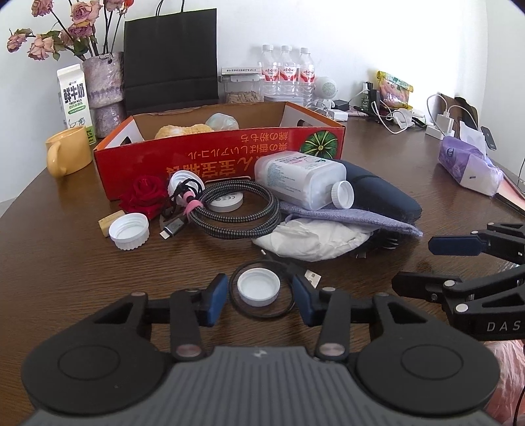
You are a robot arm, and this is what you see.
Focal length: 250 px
Query: A time-of-flight sensor at the camera times light round trips. Which gives the longer round trip: the crumpled white wrapper or the yellow mug?
a) the yellow mug
b) the crumpled white wrapper
Result: a
Query: Sorting by position in the frame with the highest in the image listed first, which of the small white cap at [259, 290] or the yellow mug comes first?
a) the yellow mug
b) the small white cap
Result: a
Query: If objects are stored in an array ordered by image column, with index 0 at the left, which gets the last index: the crumpled white wrapper or the yellow mug?
a) the crumpled white wrapper
b) the yellow mug
Result: a
Query: Along the image's horizontal, which way should someone push the yellow mug to move it toward the small white cap at [259, 290], right or left?
a) left
b) right
Result: b
